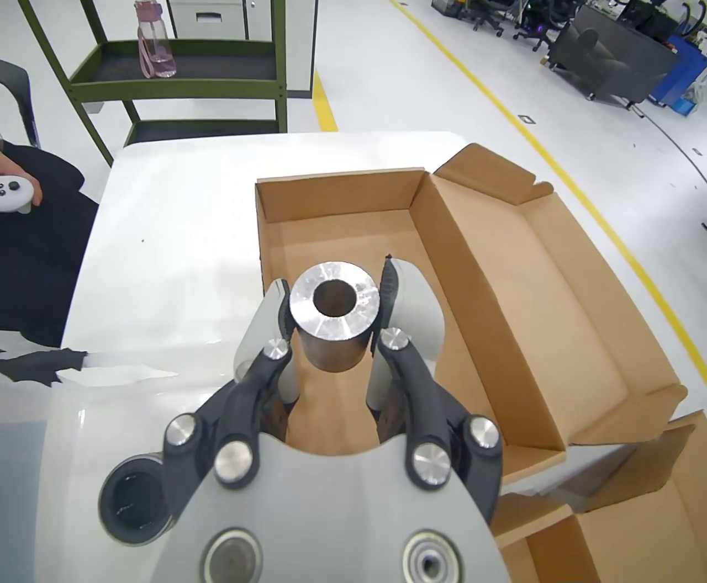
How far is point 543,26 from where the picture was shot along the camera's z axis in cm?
269.4

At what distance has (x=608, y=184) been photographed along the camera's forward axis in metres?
1.522

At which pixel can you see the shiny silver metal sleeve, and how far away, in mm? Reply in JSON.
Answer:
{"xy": [332, 342], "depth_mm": 101}

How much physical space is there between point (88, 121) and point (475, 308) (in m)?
1.205

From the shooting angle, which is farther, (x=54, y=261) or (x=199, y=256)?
(x=54, y=261)

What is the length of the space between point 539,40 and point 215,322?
14.861 feet

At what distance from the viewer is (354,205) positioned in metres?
0.347

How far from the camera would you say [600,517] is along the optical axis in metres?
0.168

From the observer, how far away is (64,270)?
0.441 m

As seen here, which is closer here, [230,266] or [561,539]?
[561,539]

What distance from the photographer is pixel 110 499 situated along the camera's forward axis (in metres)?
0.150

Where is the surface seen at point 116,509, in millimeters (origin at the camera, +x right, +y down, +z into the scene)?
(-141, 142, 149)

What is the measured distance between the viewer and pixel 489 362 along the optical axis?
10.05 inches

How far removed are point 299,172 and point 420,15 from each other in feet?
12.924

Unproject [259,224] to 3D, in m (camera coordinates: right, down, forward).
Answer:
(-0.086, -0.057, 0.268)

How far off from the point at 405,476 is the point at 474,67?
3086 mm

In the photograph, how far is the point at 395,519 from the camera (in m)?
0.049

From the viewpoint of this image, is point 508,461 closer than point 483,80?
Yes
